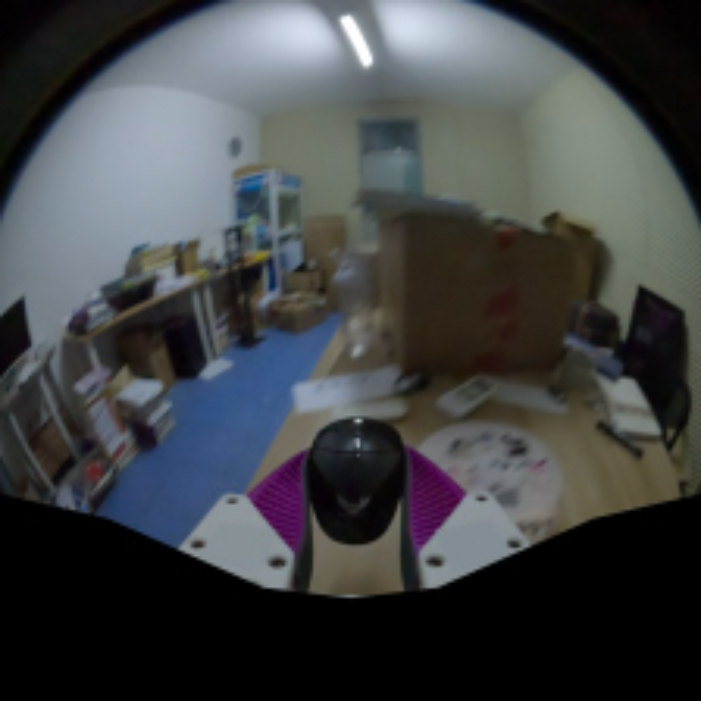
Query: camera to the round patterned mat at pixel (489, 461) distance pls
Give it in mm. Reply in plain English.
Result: The depth of the round patterned mat at pixel (489, 461) is 326 millimeters.
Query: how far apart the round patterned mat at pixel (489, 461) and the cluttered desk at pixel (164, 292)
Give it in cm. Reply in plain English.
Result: The cluttered desk at pixel (164, 292) lies at a distance from the round patterned mat at pixel (489, 461) of about 215.3 centimeters.
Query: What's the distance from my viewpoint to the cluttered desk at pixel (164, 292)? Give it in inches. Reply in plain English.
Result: The z-distance from the camera to the cluttered desk at pixel (164, 292) is 65.3 inches.
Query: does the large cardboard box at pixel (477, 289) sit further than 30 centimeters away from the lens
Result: Yes.
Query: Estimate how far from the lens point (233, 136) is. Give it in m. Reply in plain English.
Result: The depth of point (233, 136) is 2.546 meters.
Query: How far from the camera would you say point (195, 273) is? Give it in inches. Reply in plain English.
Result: The camera is separated from point (195, 273) by 82.0 inches.
